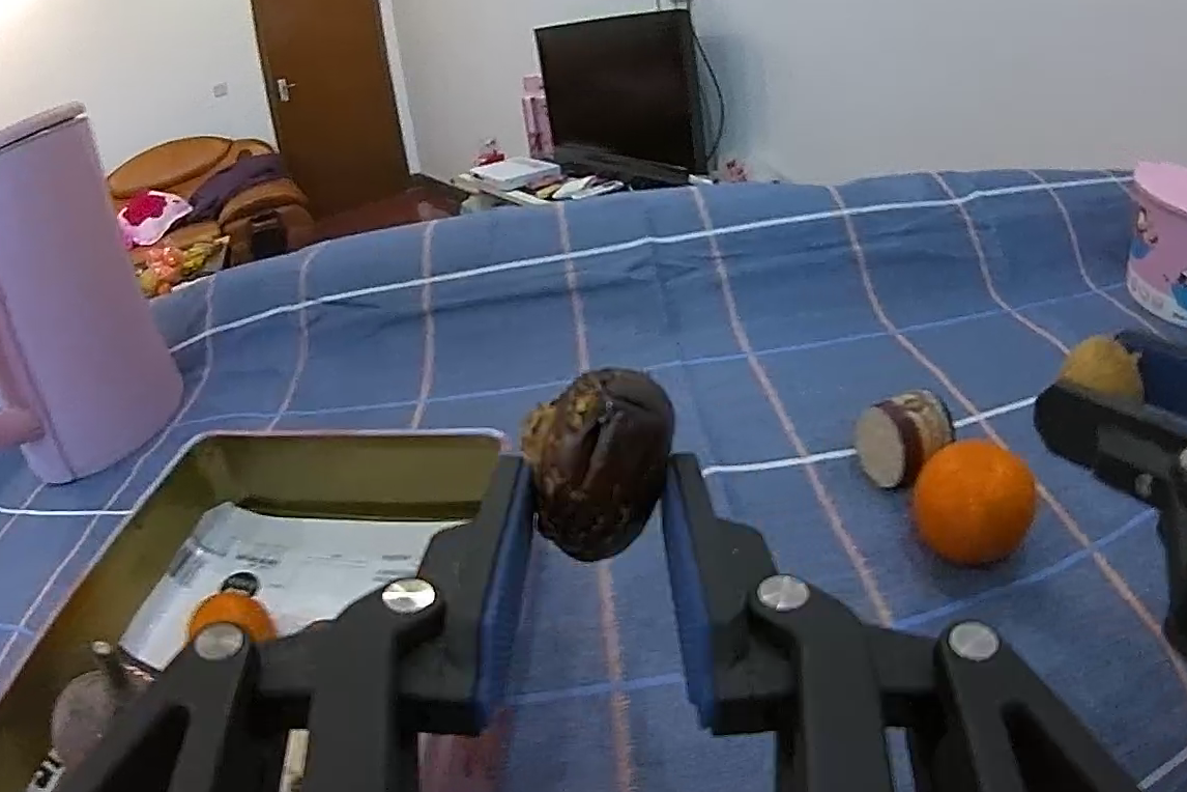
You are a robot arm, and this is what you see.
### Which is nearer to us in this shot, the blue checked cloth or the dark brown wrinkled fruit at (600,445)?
the dark brown wrinkled fruit

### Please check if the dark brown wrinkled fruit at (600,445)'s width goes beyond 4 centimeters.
no

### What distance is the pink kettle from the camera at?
28 centimeters

